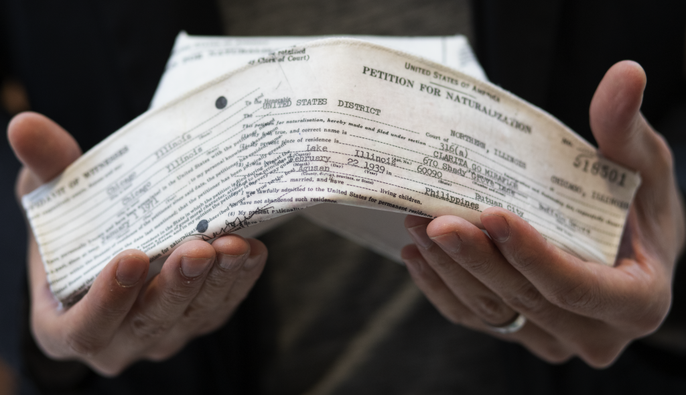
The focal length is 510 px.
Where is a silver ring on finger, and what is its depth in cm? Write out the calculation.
Pixel: (510, 326)
Edges: (489, 330), (525, 320)
Size in pixels = sqrt((525 - 489)^2 + (330 - 320)^2) = 37 px
True size: about 2.2 cm
Depth = focal length * true size / size in pixels = 510 * 2.2 / 37 = 30.3 cm
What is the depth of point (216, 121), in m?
0.23
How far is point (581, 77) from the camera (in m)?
0.37
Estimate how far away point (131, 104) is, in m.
0.36
